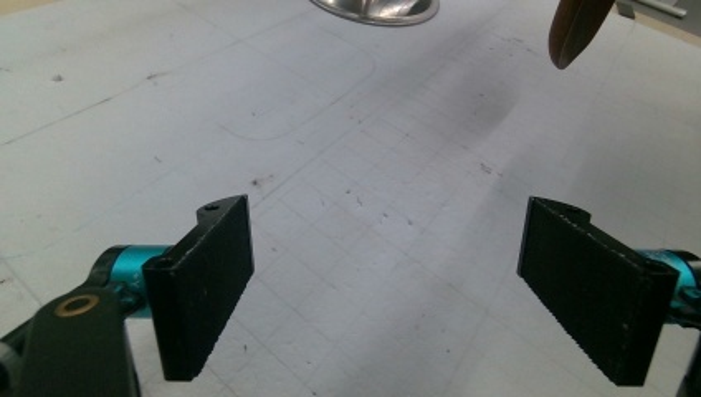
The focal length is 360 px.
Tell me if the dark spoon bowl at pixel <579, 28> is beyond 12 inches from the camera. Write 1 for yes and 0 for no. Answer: 0
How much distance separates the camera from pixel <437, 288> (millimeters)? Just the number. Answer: 177
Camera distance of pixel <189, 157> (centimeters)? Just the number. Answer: 20.5
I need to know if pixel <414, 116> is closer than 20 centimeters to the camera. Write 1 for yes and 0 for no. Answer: 0
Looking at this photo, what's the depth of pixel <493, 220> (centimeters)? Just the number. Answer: 20.9
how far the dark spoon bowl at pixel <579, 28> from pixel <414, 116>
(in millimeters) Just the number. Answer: 107
